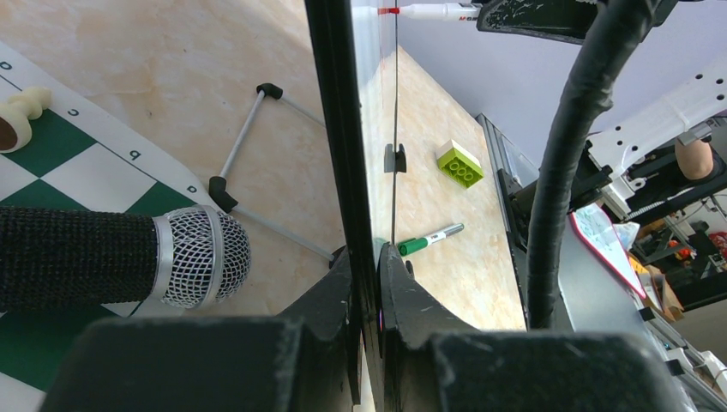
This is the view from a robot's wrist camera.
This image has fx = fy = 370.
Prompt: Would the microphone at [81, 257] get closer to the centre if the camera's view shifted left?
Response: yes

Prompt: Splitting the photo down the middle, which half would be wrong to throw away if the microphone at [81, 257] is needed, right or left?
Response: left

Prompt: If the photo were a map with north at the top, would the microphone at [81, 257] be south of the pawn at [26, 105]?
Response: yes

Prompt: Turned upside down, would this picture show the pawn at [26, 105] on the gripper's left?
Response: no

